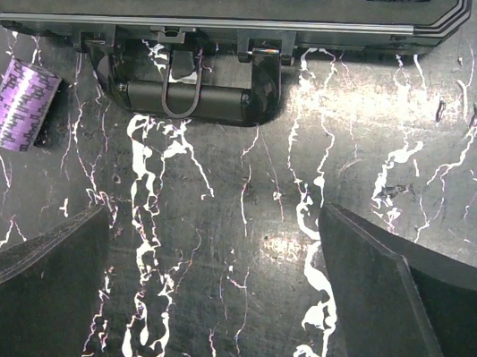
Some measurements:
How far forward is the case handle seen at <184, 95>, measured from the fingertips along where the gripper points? Something like 13.2 cm.
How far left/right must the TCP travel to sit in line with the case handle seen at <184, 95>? Roughly 2.1 cm to the left for the case handle seen at <184, 95>.
